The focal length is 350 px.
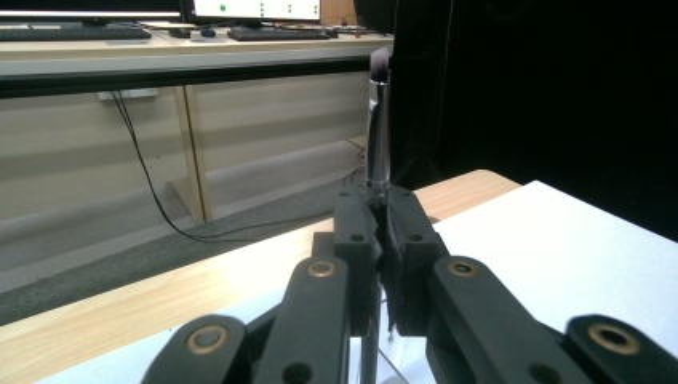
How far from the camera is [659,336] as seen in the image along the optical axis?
33.5 cm

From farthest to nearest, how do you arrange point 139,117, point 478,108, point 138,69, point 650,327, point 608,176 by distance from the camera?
1. point 478,108
2. point 139,117
3. point 608,176
4. point 138,69
5. point 650,327

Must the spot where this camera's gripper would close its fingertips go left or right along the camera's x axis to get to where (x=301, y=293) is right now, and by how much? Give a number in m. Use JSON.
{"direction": "left", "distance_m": 0.018}

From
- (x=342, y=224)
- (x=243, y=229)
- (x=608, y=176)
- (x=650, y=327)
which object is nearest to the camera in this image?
(x=342, y=224)

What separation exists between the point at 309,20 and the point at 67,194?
1.262 m

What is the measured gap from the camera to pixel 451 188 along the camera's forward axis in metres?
0.606

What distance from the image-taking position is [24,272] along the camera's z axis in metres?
1.211

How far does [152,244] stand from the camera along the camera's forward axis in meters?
1.417

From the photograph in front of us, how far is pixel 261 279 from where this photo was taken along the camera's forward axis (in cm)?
39.1

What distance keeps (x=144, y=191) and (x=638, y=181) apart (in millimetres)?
1641

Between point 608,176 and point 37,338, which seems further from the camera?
point 608,176

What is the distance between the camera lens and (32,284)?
1199 millimetres

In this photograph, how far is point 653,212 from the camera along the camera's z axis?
0.868 metres

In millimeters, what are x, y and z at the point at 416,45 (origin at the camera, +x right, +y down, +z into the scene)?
(294, -546, 1291)

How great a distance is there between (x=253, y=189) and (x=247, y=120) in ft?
1.355

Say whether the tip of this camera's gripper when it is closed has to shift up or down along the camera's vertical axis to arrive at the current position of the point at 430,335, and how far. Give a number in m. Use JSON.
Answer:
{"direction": "down", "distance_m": 0.026}

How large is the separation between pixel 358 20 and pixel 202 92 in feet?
3.911

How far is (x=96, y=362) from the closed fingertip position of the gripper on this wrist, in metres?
0.286

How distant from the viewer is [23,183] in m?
1.045

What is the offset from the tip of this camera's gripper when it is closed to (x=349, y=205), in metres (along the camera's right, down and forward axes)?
(-0.008, -0.003, -0.014)

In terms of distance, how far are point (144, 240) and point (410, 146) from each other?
118.8 cm

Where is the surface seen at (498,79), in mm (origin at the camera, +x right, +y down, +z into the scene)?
(551, -387, 1187)

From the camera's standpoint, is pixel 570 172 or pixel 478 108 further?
pixel 478 108

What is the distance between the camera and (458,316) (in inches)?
2.37

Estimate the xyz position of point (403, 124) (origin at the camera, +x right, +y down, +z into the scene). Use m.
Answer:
(0.270, -0.277, 1.426)

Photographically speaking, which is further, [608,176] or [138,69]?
[608,176]

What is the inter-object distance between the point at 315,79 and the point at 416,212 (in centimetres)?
156.5
